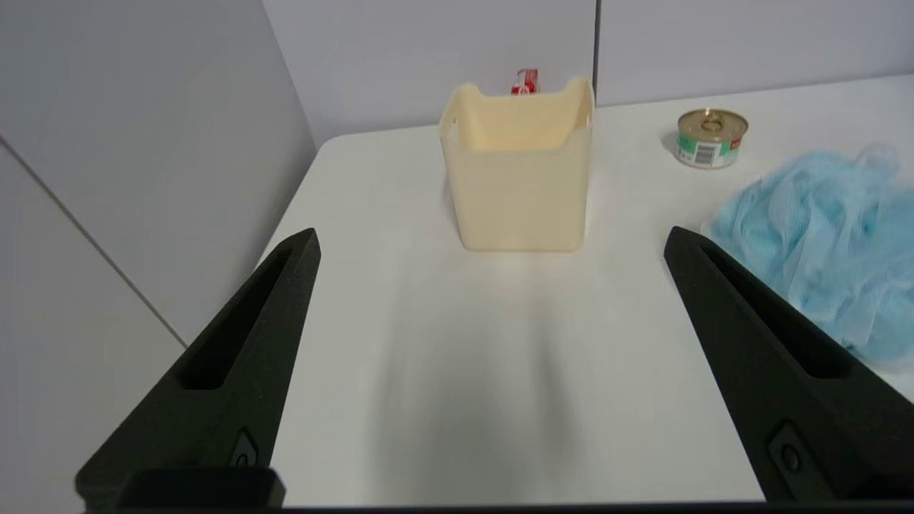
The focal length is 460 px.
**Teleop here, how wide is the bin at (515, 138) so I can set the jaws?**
About 108 mm.

